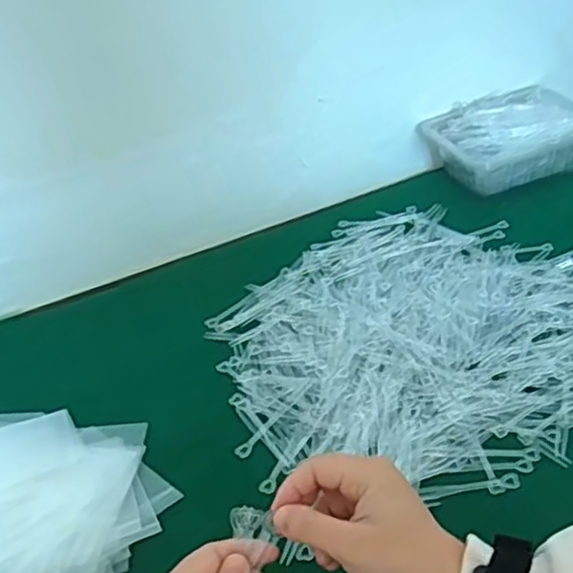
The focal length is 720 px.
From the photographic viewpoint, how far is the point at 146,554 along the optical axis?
49.6cm

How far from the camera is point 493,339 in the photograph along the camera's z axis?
599 millimetres

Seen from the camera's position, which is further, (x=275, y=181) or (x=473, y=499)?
(x=275, y=181)

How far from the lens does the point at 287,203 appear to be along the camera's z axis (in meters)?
0.808

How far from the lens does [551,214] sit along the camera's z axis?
2.467ft

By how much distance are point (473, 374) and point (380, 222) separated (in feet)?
0.827

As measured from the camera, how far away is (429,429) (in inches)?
20.89

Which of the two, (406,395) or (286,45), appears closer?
(406,395)

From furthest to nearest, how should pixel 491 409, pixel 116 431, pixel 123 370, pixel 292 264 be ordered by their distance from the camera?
1. pixel 292 264
2. pixel 123 370
3. pixel 116 431
4. pixel 491 409

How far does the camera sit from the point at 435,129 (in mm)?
816

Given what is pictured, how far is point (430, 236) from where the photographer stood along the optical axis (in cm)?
73.0

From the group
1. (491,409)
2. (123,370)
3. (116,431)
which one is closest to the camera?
(491,409)

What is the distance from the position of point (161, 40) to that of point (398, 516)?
0.580 metres

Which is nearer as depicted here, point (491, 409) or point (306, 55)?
point (491, 409)

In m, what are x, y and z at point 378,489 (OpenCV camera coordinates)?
(0.051, 0.114, 0.397)

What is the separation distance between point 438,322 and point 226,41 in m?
0.374

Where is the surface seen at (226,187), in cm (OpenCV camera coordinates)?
(-6.2, -10.4, 80.8)

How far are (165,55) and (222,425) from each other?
1.329 feet

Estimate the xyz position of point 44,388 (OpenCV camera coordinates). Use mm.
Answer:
(-205, 89, 644)

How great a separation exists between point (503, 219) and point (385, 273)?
6.06 inches

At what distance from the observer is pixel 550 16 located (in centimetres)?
88.1

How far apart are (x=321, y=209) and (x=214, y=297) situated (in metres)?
0.174

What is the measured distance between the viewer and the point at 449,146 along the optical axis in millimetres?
790
